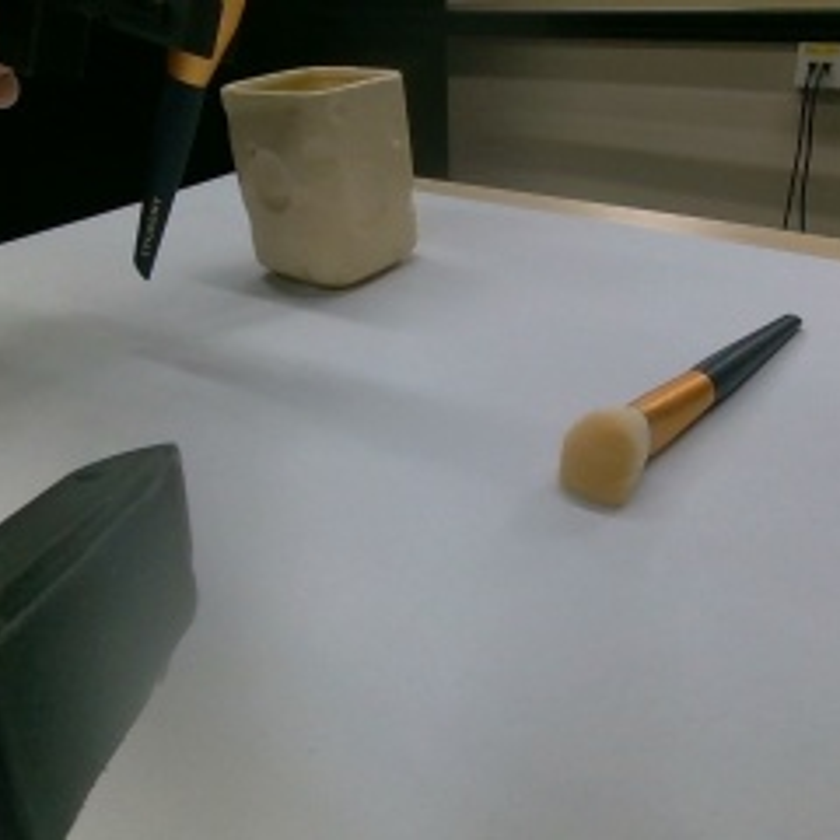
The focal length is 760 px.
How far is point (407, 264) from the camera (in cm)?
47.2
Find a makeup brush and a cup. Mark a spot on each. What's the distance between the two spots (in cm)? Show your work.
Makeup brush: at (621, 435), depth: about 25.6 cm
Cup: at (316, 117), depth: about 38.7 cm
Offset across the image: about 20.7 cm
Depth offset = 38.7 - 25.6 = 13.1 cm
Straight-line distance = sqrt(offset across the image^2 + depth offset^2) = sqrt(20.7^2 + 13.1^2) = 24.5 cm
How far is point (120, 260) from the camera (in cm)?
50.8
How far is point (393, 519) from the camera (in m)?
0.261
